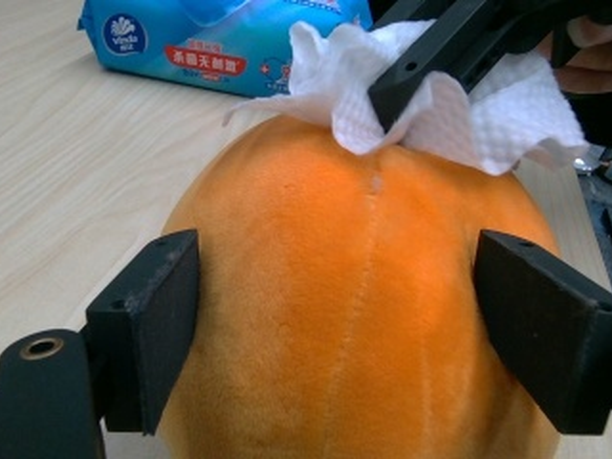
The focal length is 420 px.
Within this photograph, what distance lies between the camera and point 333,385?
71 millimetres

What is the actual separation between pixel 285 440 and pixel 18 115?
0.29 meters

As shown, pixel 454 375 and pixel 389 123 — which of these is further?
pixel 389 123

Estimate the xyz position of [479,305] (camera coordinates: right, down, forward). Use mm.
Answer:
(36, 16, 88)

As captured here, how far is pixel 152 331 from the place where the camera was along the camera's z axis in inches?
2.61

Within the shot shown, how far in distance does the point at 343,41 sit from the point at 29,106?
268mm

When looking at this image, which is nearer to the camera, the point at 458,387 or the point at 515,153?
the point at 458,387

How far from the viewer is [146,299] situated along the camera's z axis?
0.213 ft

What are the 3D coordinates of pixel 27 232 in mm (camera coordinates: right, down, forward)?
(-135, 1, 199)

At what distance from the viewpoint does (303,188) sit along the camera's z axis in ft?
0.29

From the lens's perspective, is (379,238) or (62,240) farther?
(62,240)

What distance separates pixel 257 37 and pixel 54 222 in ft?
0.56

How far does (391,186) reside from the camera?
8.8cm

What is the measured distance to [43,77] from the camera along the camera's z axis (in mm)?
308

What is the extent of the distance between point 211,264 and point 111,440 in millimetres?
89

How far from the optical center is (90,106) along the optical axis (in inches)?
11.20

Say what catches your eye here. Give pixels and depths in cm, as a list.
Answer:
- pumpkin (354, 316): 7.5 cm

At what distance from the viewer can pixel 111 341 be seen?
0.06 meters
